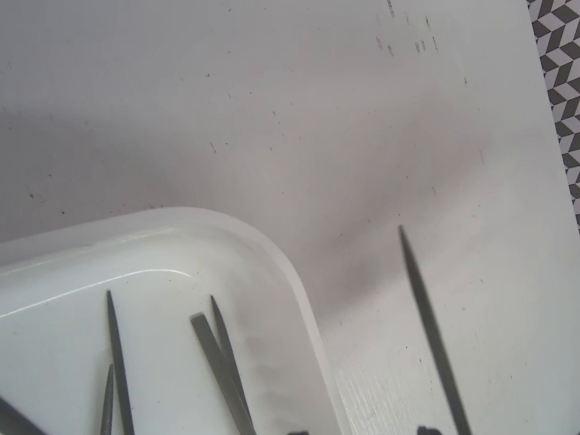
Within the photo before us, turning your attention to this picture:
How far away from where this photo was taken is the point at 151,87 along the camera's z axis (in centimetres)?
21.7

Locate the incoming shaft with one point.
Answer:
(436, 334)

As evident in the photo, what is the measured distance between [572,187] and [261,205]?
58.9cm

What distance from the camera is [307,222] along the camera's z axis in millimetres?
262

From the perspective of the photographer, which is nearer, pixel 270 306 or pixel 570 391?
pixel 270 306

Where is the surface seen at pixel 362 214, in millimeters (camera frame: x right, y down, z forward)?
(62, -2, 290)

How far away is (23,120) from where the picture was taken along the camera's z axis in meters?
0.185

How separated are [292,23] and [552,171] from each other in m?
0.492

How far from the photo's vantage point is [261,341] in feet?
0.710

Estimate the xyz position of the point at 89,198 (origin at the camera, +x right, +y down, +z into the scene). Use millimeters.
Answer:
(-98, -9, 193)

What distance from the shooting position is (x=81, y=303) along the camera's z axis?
0.185 meters

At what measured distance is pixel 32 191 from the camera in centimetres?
18.2

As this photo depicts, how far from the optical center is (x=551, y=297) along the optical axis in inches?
18.50

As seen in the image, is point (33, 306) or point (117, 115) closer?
point (33, 306)

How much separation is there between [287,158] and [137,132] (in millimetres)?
96

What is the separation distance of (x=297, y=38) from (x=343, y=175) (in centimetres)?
10.4

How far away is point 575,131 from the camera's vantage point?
1.765 feet

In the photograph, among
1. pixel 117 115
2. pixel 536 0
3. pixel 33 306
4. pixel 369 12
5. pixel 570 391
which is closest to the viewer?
pixel 33 306
